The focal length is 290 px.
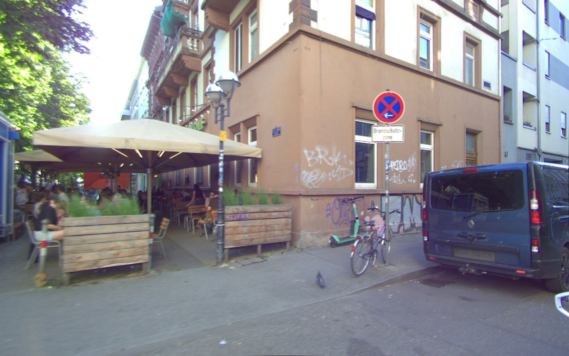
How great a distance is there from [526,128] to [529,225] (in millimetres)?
13731

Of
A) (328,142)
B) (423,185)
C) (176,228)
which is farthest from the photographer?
(176,228)

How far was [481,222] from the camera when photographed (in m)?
4.59

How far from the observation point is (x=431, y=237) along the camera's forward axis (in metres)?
5.30

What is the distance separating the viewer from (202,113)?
1417cm

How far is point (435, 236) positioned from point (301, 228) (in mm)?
2885

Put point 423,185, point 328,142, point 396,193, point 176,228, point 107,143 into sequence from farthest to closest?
point 176,228 > point 396,193 > point 328,142 > point 107,143 > point 423,185

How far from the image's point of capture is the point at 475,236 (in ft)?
15.2

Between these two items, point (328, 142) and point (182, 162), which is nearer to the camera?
point (328, 142)

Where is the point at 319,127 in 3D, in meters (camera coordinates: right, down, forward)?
(0.82, -1.27, 7.29)

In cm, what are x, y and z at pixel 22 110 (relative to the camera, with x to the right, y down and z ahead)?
(-1274, -323, 1404)

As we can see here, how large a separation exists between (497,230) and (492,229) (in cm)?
7

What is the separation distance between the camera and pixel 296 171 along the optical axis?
7.03m

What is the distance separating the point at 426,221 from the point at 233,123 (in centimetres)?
707

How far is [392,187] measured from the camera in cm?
875

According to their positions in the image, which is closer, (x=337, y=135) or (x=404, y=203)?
(x=337, y=135)

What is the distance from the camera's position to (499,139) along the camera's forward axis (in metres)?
12.7

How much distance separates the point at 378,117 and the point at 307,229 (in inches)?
117

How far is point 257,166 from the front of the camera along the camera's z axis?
342 inches

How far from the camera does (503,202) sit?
4678 mm

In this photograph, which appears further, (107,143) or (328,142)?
(328,142)

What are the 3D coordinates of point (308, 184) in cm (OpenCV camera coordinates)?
(53, 10, 707)

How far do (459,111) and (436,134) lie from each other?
5.91ft
